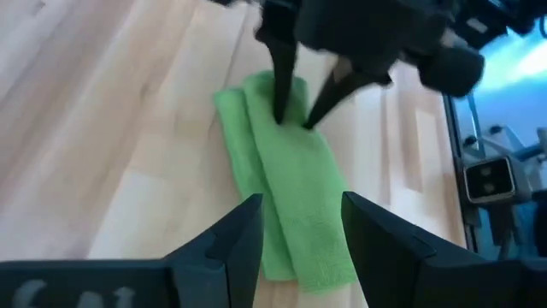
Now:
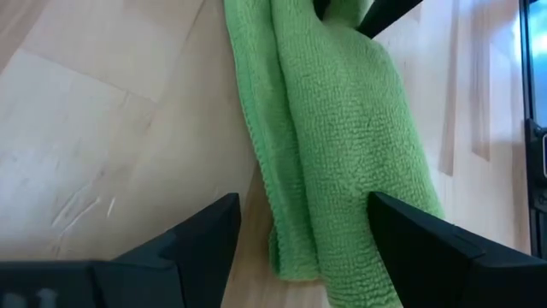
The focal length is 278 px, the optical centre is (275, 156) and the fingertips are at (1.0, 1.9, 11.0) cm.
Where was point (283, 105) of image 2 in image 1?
[260, 177]
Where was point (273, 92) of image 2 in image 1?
[253, 170]
